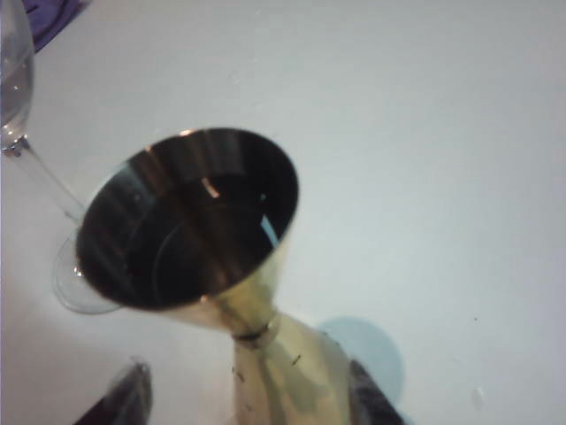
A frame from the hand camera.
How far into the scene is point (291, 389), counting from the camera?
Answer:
It's about 13.0 cm away.
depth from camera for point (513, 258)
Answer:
That's 18.7 cm.
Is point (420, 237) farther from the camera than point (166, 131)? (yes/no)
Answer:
no
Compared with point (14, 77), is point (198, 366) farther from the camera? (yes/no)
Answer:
yes
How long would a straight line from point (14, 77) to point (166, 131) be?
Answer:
Just about 15.9 cm.
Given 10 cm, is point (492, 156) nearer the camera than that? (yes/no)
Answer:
no
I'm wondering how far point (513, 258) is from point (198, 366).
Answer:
It comes to 15.3 cm.
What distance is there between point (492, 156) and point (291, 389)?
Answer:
I'd say 17.2 cm.
